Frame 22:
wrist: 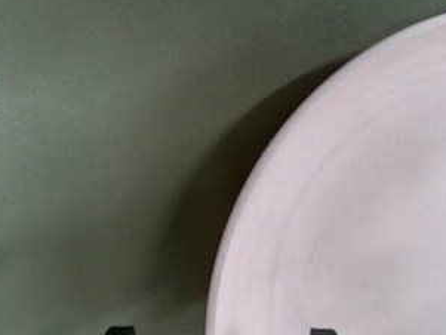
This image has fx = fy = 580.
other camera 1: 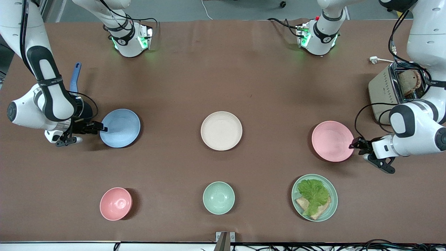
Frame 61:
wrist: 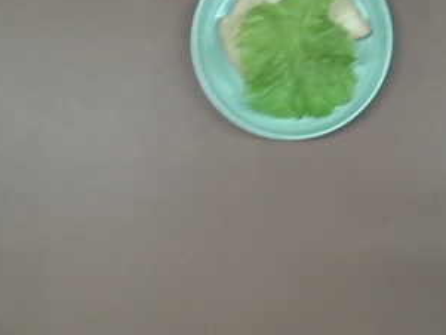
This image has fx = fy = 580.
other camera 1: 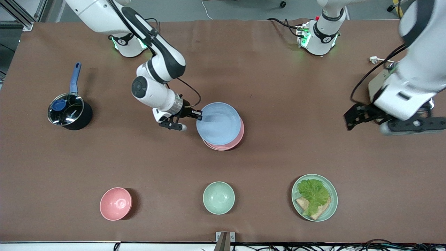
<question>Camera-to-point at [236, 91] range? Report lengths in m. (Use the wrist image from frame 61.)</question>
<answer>Measured from the camera, the point at [236, 91] is 0.592m away.</answer>
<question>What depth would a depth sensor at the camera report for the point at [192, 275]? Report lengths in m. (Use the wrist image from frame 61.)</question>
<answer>By my estimate, the point at [192, 275] is 0.604m from the camera.</answer>
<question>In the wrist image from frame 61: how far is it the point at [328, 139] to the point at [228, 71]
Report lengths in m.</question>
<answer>Going straight from the point at [328, 139] to the point at [228, 71] covers 0.124m.</answer>
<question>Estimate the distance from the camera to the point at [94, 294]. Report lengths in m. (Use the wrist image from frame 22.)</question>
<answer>The camera sees the point at [94, 294] at a depth of 0.190m.</answer>
